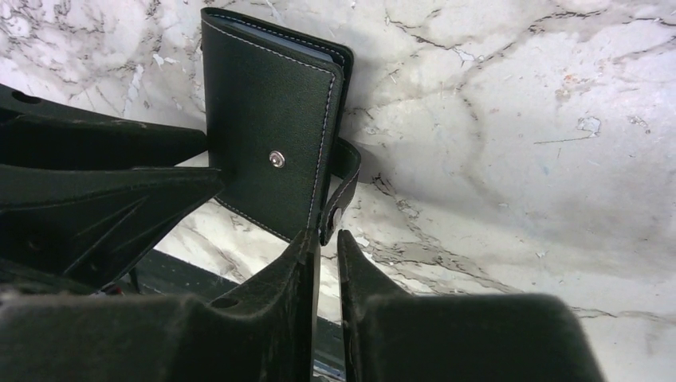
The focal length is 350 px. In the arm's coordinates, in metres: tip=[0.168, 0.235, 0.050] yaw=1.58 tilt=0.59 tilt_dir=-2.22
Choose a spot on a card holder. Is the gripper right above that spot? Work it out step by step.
Card holder: pixel (277, 72)
Where the gripper would land: (364, 196)
Gap right in the image ≈ -0.032 m
Gap up in the image ≈ 0.062 m
Image right, in the arm's axes = (cos(yaw), sin(yaw)) = (cos(1.58), sin(1.58)) = (-0.009, 1.000)
Image up, in the arm's axes = (-sin(yaw), cos(yaw)) = (-1.000, -0.009)
Move = gap right × image right + gap up × image up = -0.032 × (-0.009, 1.000) + 0.062 × (-1.000, -0.009) = (-0.062, -0.033) m
Goal = tip + move = (0.168, 0.235) + (-0.062, -0.033) = (0.106, 0.202) m
Length of the move = √((-0.062)² + (-0.033)²) = 0.070 m
Lined up (within 0.02 m)? 0.070 ≥ 0.02, so no
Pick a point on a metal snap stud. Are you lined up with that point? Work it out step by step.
Metal snap stud: pixel (275, 155)
Where the gripper would land: (364, 196)
Gap right in the image ≈ -0.039 m
Gap up in the image ≈ 0.022 m
Image right, in the arm's axes = (cos(yaw), sin(yaw)) = (cos(1.58), sin(1.58)) = (-0.009, 1.000)
Image up, in the arm's axes = (-sin(yaw), cos(yaw)) = (-1.000, -0.009)
Move = gap right × image right + gap up × image up = -0.039 × (-0.009, 1.000) + 0.022 × (-1.000, -0.009) = (-0.022, -0.039) m
Goal = tip + move = (0.168, 0.235) + (-0.022, -0.039) = (0.146, 0.196) m
Length of the move = √((-0.022)² + (-0.039)²) = 0.045 m
Lined up (within 0.02 m)? 0.045 ≥ 0.02, so no
